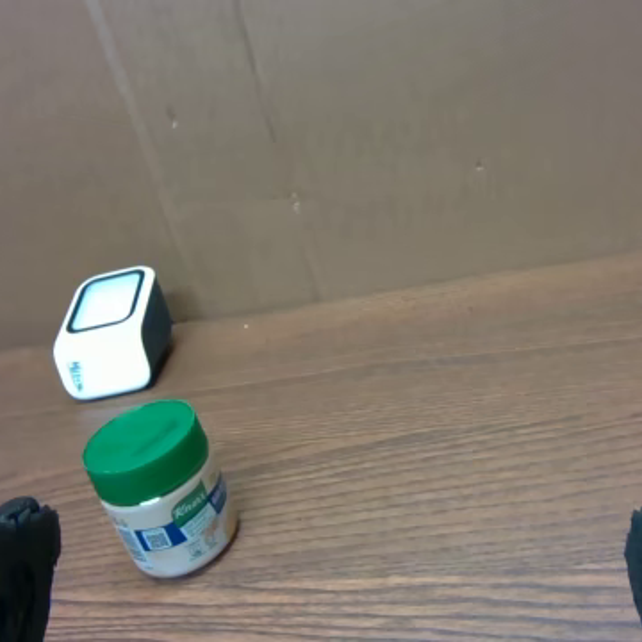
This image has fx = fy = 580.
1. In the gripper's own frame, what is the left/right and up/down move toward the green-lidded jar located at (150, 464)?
Left 4.2 in, down 4.9 in
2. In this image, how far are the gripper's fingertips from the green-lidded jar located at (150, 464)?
Roughly 9.3 in
